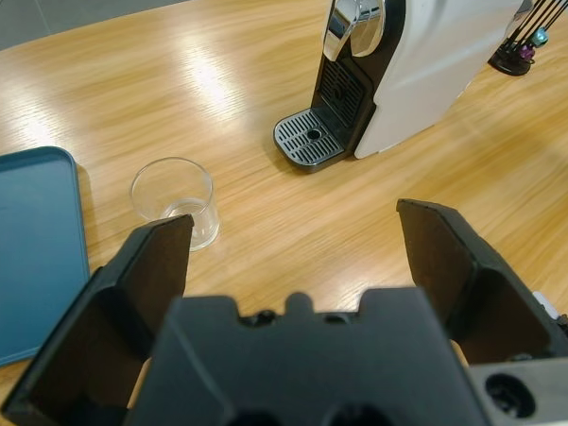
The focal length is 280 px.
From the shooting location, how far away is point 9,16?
1543mm

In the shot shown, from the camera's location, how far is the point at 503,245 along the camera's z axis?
1.215ft

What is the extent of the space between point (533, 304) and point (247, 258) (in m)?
0.280

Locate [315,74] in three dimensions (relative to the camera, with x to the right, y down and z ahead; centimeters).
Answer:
(5.1, -22.7, 48.0)

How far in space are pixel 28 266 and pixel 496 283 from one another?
38.8 centimetres

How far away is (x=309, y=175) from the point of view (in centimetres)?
38.6

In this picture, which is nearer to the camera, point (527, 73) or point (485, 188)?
point (485, 188)

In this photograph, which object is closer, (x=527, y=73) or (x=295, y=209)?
(x=295, y=209)

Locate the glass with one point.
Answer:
(176,202)

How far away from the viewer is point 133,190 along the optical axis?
0.856 ft

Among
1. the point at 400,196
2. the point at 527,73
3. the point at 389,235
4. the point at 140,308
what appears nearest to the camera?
the point at 140,308

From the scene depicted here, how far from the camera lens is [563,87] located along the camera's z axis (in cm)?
56.1

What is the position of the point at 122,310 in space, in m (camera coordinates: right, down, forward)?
(-0.045, 0.027, 0.077)

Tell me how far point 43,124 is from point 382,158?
1.501 ft

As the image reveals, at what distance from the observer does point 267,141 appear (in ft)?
1.330

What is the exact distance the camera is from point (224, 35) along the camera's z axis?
0.497 metres

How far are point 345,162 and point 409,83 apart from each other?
127 millimetres

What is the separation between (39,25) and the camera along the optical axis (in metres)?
1.531
